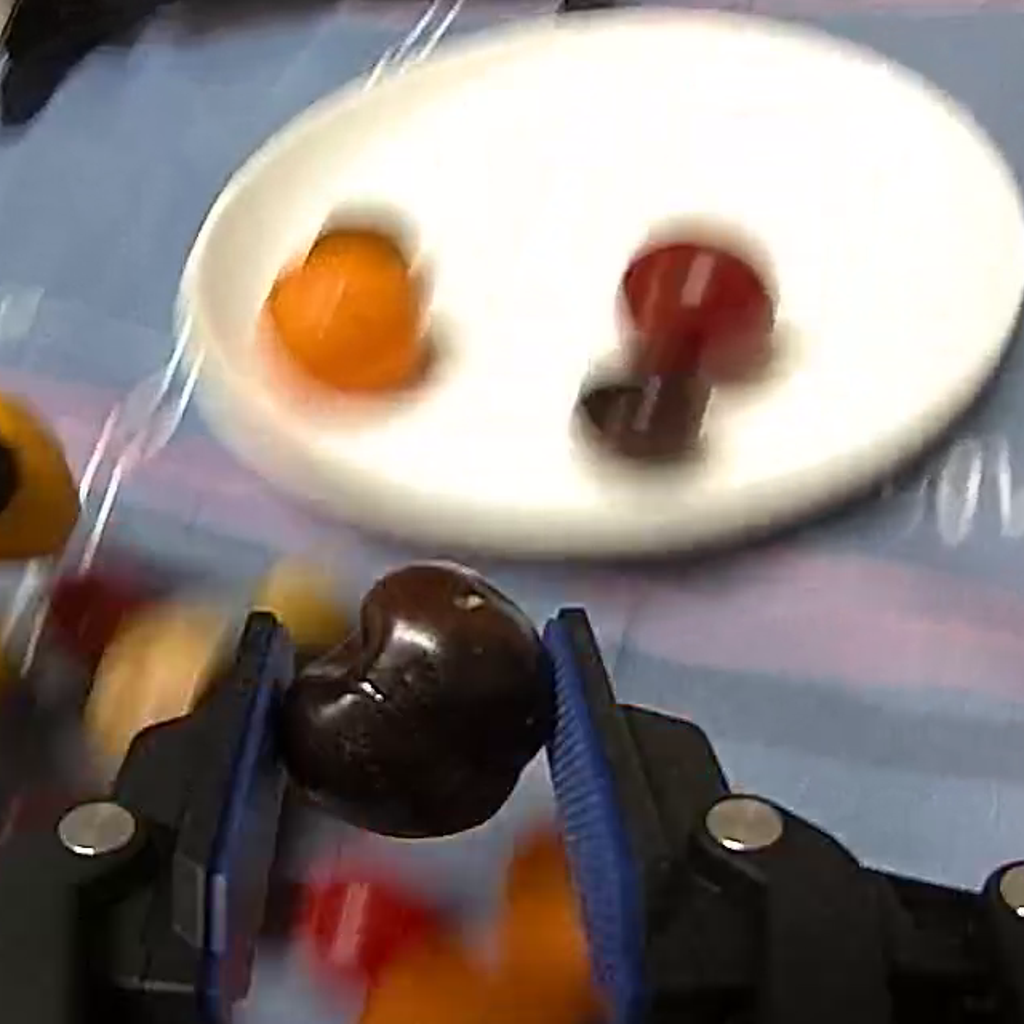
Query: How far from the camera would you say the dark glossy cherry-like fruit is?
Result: 10.3cm.
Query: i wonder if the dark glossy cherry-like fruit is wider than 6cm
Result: No.
